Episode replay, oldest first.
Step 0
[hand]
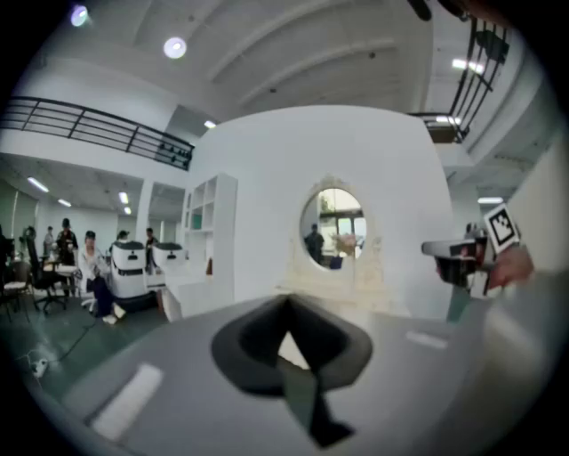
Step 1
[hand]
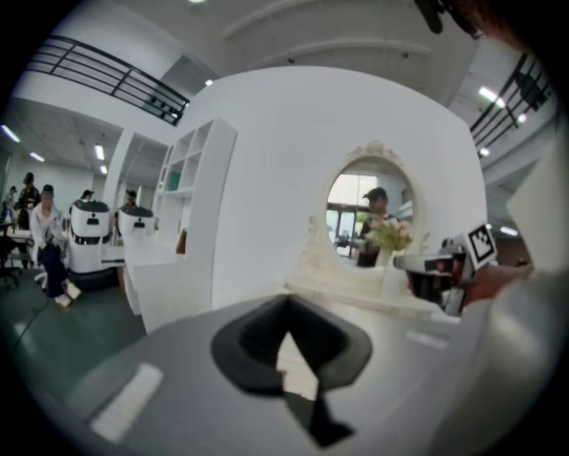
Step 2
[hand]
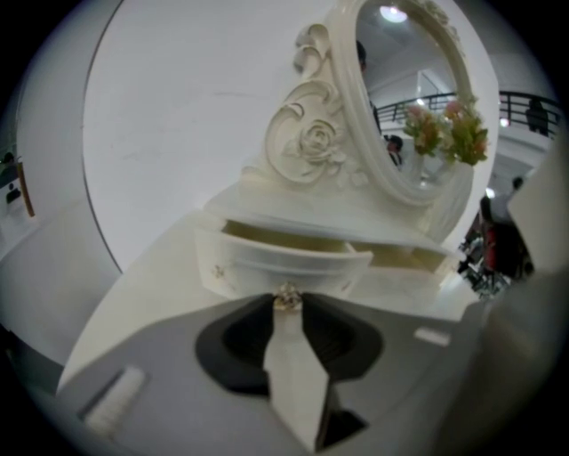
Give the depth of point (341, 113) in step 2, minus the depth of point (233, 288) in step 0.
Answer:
-120 cm
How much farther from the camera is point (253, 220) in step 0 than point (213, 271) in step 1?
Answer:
28 cm
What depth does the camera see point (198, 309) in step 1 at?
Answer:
91 cm
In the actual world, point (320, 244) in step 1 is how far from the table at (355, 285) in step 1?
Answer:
27 cm
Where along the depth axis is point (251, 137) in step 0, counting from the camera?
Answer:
148 cm
